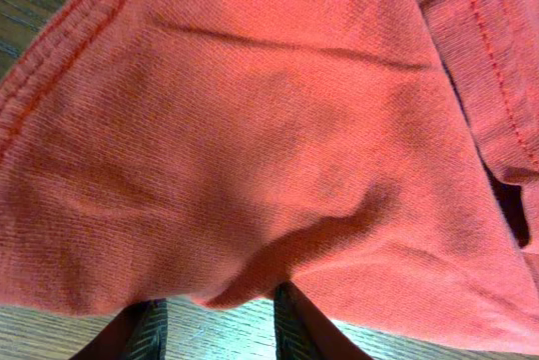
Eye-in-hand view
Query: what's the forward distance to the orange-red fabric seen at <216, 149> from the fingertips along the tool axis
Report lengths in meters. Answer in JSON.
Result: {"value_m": 0.013}
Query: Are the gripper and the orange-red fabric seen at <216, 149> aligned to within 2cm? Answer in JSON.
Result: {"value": false}
